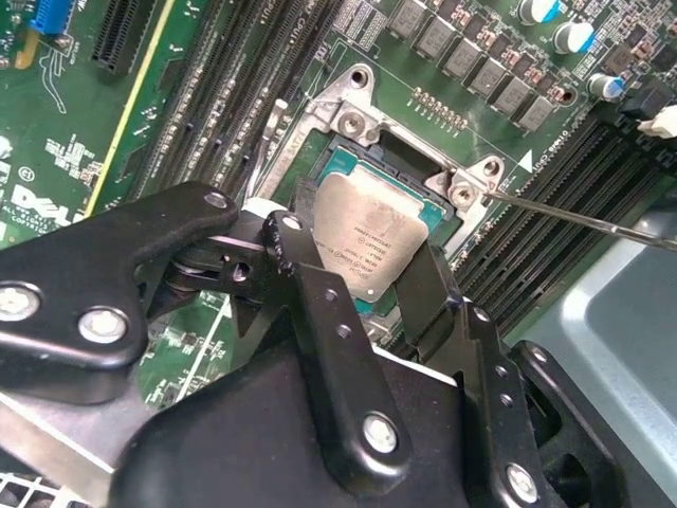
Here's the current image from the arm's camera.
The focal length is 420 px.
Does pixel [543, 225] lie beyond 0.39 m of the camera?
A. Yes
B. No
Answer:
B.
Does the cpu at [376, 238] lie beyond 0.1 m of the camera?
A. Yes
B. No
Answer:
A.
Does pixel [191, 307] lie beyond 0.3 m of the camera?
A. Yes
B. No
Answer:
B.
Does pixel [147, 17] lie beyond 0.26 m of the camera?
A. Yes
B. No
Answer:
B.
Does the thin socket lever rod at [571, 217] lie beyond 0.2 m of the camera?
A. Yes
B. No
Answer:
B.
Does pixel [354, 31] lie beyond 0.05 m of the camera?
A. Yes
B. No
Answer:
A.
which one is more distant pixel [551, 314] or pixel [309, 447]
A. pixel [309, 447]
B. pixel [551, 314]
Answer:
B.
Find the depth of pixel [140, 211].
A. 0.087 m
B. 0.058 m
Answer:
A.
